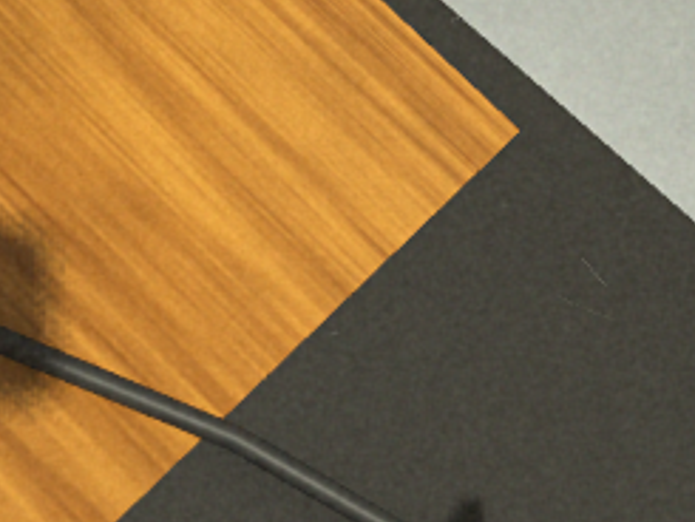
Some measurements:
**Question:** please estimate depth for the surface at (676, 58)
In millimetres, please. Leave out the unit.
**Answer:** 1671

**Question:** Of the two, the surface at (353, 126) and the surface at (109, 259), which one is farther back?
**Answer:** surface at (353, 126)

**Question:** From the camera, how far is the surface at (46, 222) (millimetres)? Leave out the unit.
**Answer:** 176

**Question:** Which is closest to the camera between the surface at (594, 344) and the surface at (361, 506)?
**Answer:** surface at (361, 506)

**Question:** Is the gap between the camera and the surface at (628, 123) smaller than 800 millimetres? Return a boolean.
**Answer:** false

**Question:** How far is the surface at (353, 126) located from the surface at (109, 259) (millimetres)? Leave out the unit.
**Answer:** 79

